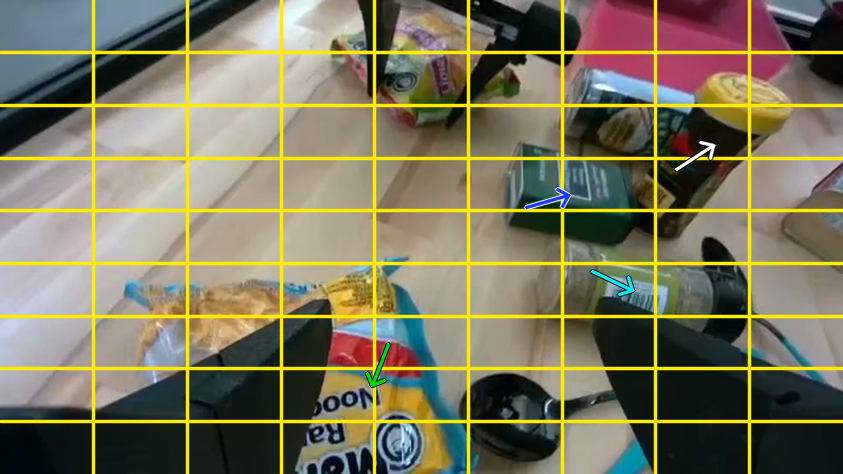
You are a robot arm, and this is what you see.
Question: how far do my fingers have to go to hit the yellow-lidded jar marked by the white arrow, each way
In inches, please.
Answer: right by 6.3, up by 0.9, forward by 6.2

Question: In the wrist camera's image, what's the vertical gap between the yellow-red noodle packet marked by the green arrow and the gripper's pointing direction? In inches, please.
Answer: down by 2.3

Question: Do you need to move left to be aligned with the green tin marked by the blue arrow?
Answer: No.

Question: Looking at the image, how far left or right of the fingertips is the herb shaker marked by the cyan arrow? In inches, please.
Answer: right by 3.9

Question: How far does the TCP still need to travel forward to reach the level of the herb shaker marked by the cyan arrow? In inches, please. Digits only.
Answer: 4.2

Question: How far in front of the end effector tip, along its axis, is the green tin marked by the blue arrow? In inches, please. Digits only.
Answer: 6.9

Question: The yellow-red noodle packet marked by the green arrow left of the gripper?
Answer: Yes.

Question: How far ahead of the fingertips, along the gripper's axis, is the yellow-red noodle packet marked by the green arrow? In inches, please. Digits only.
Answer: 1.8

